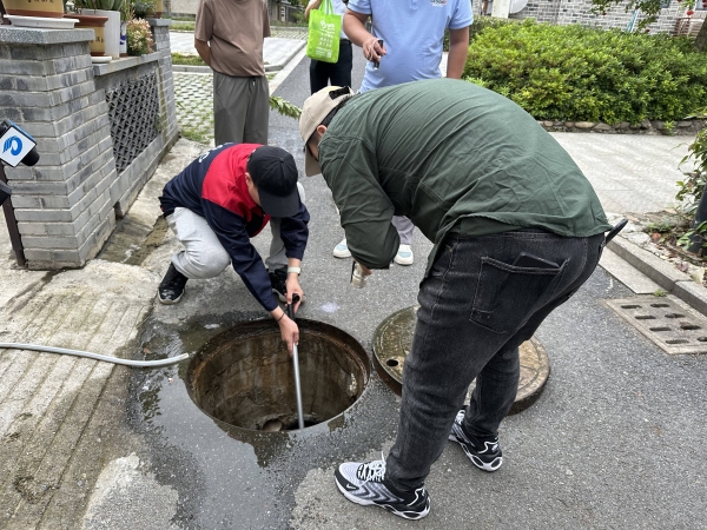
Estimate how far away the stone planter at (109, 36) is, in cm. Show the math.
Opposite edges: (107, 10), (107, 55)
True span ≈ 33.5 cm
Span in pixels = 55 − 10 = 45 px
Focal length ≈ 510 px
Depth = focal length × true span ÷ span in pixels = 510 × 33.5 ÷ 45 = 379.7 cm
